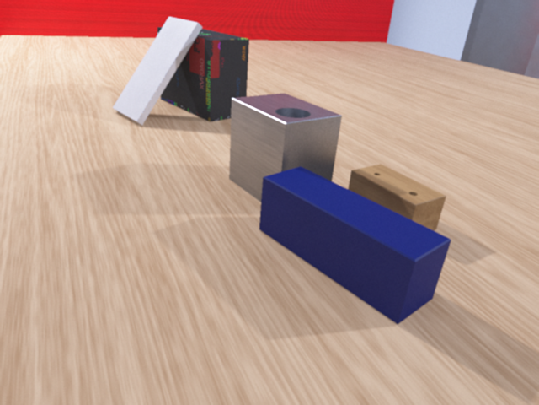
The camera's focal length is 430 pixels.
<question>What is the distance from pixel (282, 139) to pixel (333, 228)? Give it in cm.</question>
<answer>~8 cm</answer>
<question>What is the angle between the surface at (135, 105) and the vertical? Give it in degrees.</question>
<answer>~39 deg</answer>
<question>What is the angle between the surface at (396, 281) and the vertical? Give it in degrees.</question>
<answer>~0 deg</answer>
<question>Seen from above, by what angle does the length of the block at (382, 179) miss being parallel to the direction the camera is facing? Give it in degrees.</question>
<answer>~35 deg</answer>
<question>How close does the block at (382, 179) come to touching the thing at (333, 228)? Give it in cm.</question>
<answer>~4 cm</answer>
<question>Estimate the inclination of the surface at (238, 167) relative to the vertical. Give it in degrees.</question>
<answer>~0 deg</answer>
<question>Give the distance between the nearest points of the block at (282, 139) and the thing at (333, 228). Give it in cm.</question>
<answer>~1 cm</answer>
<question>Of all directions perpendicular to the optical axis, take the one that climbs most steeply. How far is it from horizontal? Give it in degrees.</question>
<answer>~63 deg</answer>
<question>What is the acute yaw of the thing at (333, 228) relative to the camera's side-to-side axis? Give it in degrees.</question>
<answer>~49 deg</answer>
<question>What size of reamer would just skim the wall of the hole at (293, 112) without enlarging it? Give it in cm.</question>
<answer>~3 cm</answer>
